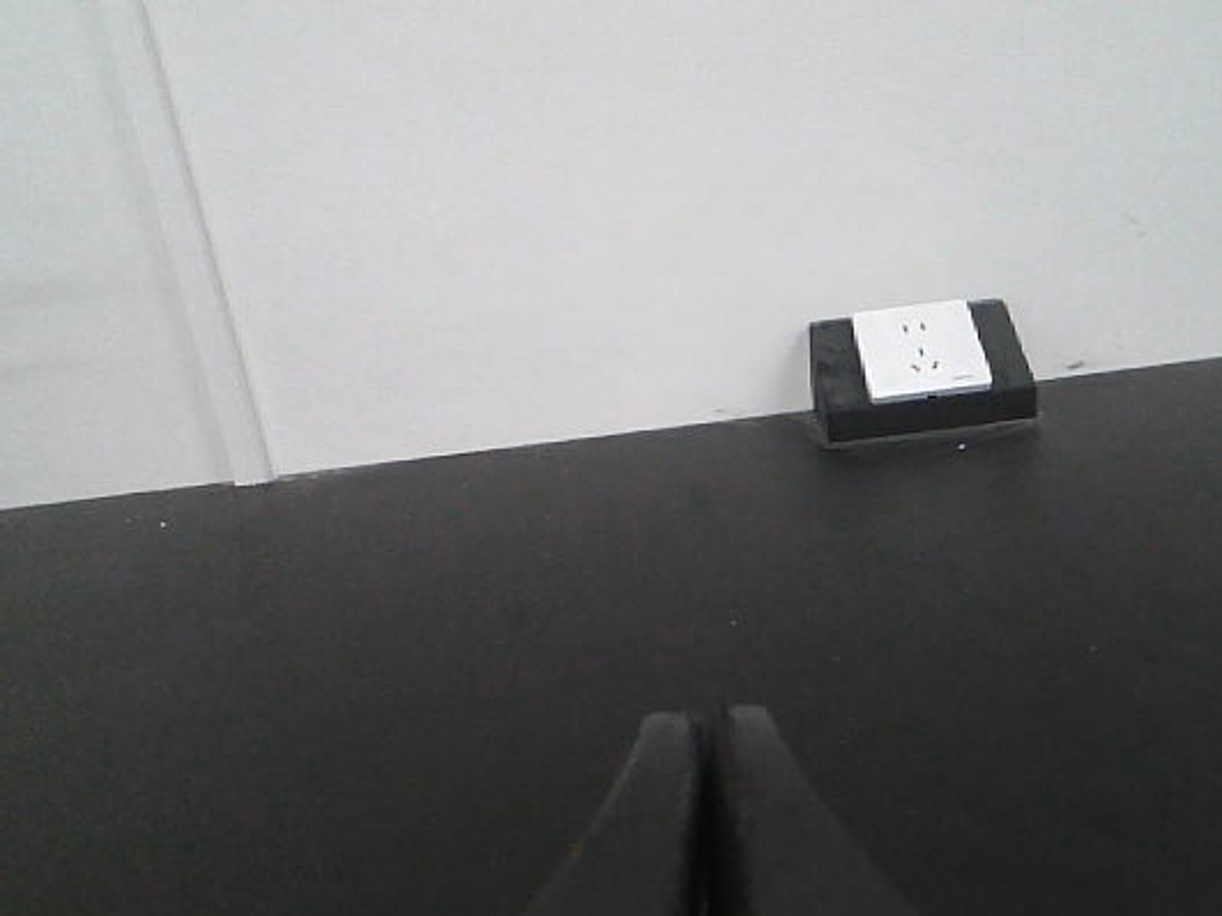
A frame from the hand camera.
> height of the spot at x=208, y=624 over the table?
~0.0 centimeters
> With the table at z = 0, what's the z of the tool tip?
~18.2 centimeters
